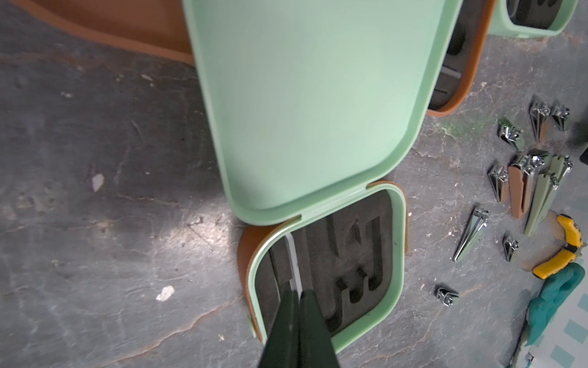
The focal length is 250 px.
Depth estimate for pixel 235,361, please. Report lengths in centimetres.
16.2 cm
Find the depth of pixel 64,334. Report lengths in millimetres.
111 mm
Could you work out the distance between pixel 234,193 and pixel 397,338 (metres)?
0.239 m
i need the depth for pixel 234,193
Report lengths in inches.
3.9 in
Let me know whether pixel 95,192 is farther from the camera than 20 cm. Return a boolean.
false
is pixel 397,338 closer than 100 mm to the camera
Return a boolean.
false
